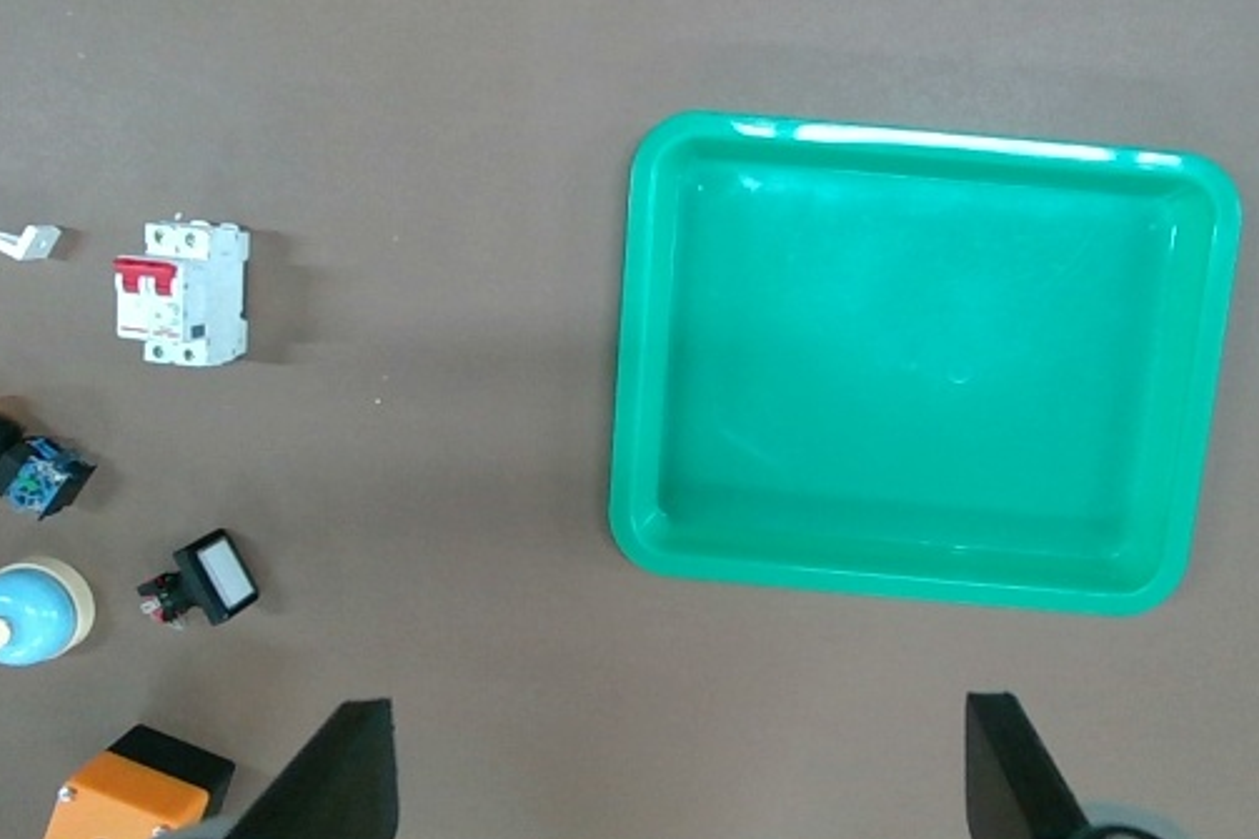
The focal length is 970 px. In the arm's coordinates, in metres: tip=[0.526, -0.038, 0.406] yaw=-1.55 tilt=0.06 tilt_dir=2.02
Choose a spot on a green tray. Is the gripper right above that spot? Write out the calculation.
Green tray: at (919, 369)
Spot straight below the gripper: (756, 364)
Error right in the picture ~ 0.095 m
Error up in the picture ~ -0.004 m
Picture right, in the arm's axes = (cos(yaw), sin(yaw)) = (cos(-1.55), sin(-1.55)) = (0.021, -1.000)
Picture up, in the arm's axes = (-sin(yaw), cos(yaw)) = (1.000, 0.021)
Move = error right * picture right + error up * picture up = 0.095 * (0.021, -1.000) + (-0.004) * (1.000, 0.021) = (-0.002, -0.095) m
Target = tip + move = (0.526, -0.038) + (-0.002, -0.095) = (0.524, -0.133) m
Distance to move = sqrt((-0.002)**2 + (-0.095)**2) = 0.095 m
Lined up (within 0.02 m)? 0.095 >= 0.02, so no
